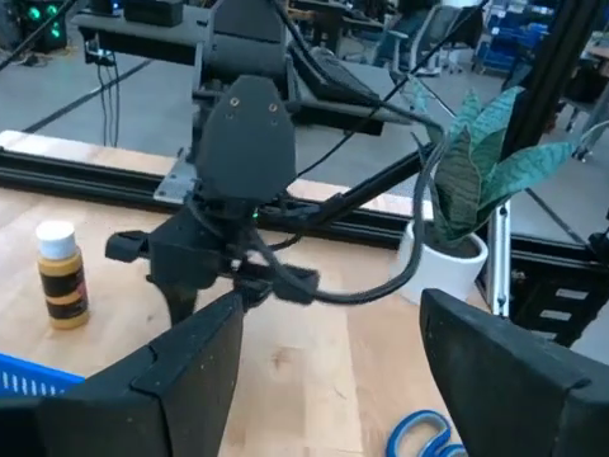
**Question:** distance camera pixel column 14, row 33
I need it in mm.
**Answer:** 3697

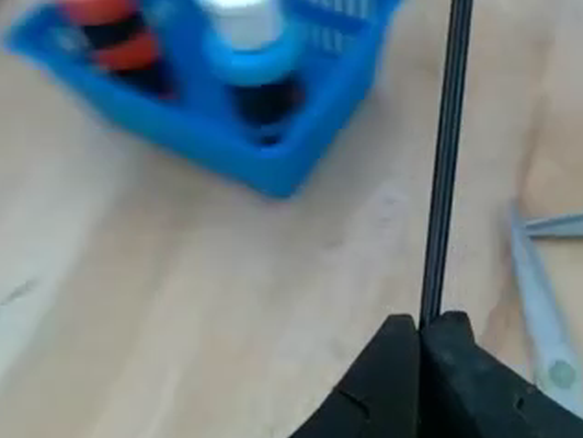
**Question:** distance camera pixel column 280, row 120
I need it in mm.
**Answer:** 254

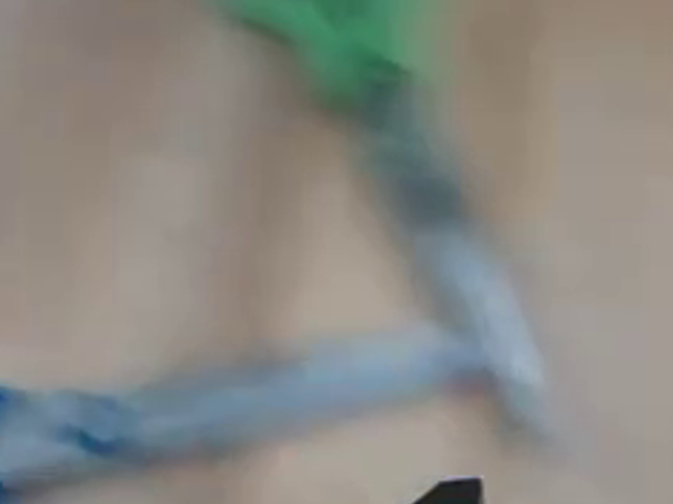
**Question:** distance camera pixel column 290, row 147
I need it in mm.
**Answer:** 226

